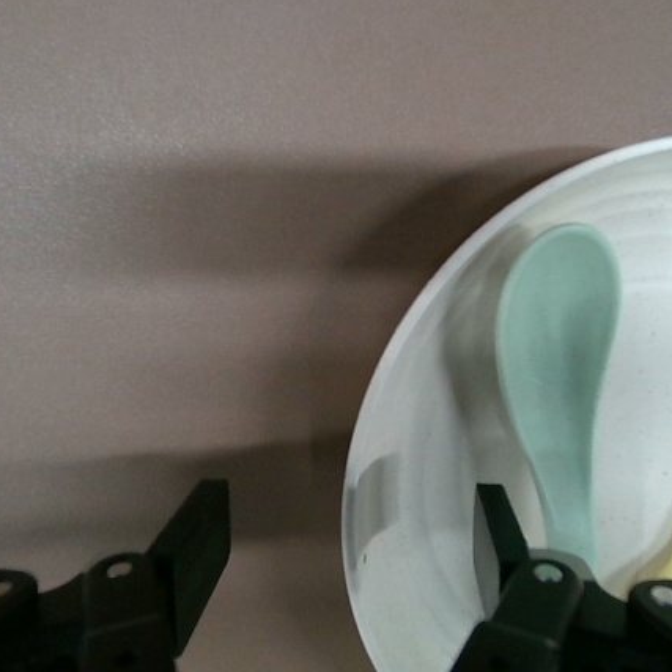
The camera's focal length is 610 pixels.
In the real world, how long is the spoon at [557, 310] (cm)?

7.9 cm

